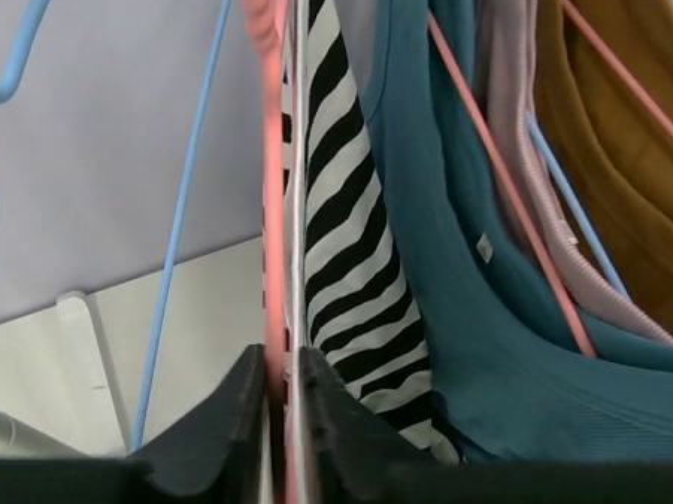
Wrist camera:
[request] How far does the surface at (342, 418) lie from the point of view of this shot?
[reply] ~3.7 inches.
[request] Under 20 inches from the camera, the surface at (567, 163)?
[reply] Yes.
[request] How far does the surface at (51, 455) lie from the point of view of this shot?
[reply] ~11.7 inches.
[request] please estimate depth for the surface at (643, 199)
[reply] ~11.5 inches.
[request] Give an estimate of the distance between the surface at (669, 203) and the surface at (643, 199).
[reply] ~0.4 inches.
[request] Does the surface at (669, 203) fall at a range of less than 9 inches from the camera?
[reply] No.
[request] What is the depth value of the surface at (349, 112)?
[reply] ~11.3 inches.
